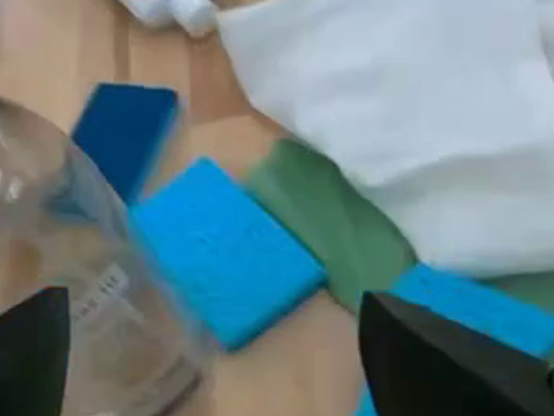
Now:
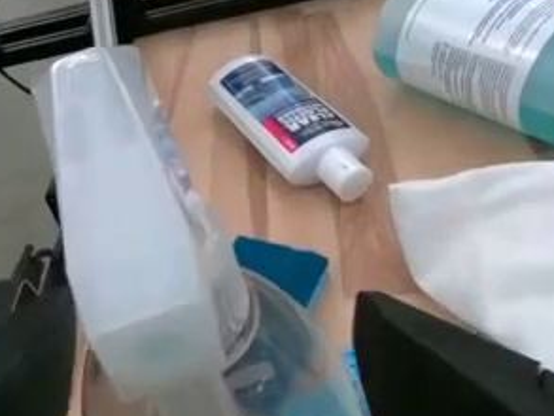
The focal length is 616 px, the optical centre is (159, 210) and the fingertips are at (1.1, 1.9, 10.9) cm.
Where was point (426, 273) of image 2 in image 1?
[255, 92]
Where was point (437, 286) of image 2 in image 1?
[265, 103]
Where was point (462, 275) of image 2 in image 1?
[283, 90]
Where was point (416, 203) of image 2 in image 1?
[240, 28]
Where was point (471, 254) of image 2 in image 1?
[290, 70]
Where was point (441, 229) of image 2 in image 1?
[263, 50]
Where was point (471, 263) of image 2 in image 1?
[290, 78]
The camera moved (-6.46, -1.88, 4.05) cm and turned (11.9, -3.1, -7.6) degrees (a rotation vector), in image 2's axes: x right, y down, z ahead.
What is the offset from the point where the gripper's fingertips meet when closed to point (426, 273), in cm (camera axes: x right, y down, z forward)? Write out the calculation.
In image 1: (255, 92)
Lens distortion: small
Without the rotation = (255, 92) rotated by (-11.9, 3.1, 7.6) degrees = (294, 236)
Parallax in x = 294 - 426 = -132 px
Pixels from centre = 294 - 159 = 135 px
Depth = (focal length * move right - pixels from centre * move ahead) / parallax = (616 * (-6.46) - 135 * 4.05) / (-132) = (-3979.36 - 546.75) / (-132) = -4526.11 / (-132) = 34.3 cm
Right of the camera = (x - centre x) * depth / focal length = (426 - 159) * 34.3 / 616 = 14.9 cm
Down from the camera = (y - centre y) * depth / focal length = (273 - 210) * 34.3 / 616 = 3.5 cm
From the fingertips = (right, down, depth) - fingertips = (14.9, 3.5, 34.3) - (1.1, 1.9, 10.9) = (13.8, 1.6, 23.4) cm
Would the fingertips close on that exact spot? no
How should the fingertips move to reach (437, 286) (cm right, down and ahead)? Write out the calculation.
In image 1: (265, 103)
Lens distortion: small
Without the rotation = (265, 103) rotated by (-11.9, 3.1, 7.6) degrees = (303, 248)
Parallax in x = 303 - 437 = -134 px
Pixels from centre = 303 - 159 = 144 px
Depth = (focal length * move right - pixels from centre * move ahead) / parallax = (616 * (-6.46) - 144 * 4.05) / (-134) = (-3979.36 - 583.2) / (-134) = -4562.56 / (-134) = 34.0 cm
Right of the camera = (x - centre x) * depth / focal length = (437 - 159) * 34.0 / 616 = 15.3 cm
Down from the camera = (y - centre y) * depth / focal length = (286 - 210) * 34.0 / 616 = 4.2 cm
From the fingertips = (right, down, depth) - fingertips = (15.3, 4.2, 34.0) - (1.1, 1.9, 10.9) = (14.2, 2.3, 23.1) cm
Would the fingertips close on that exact spot? no
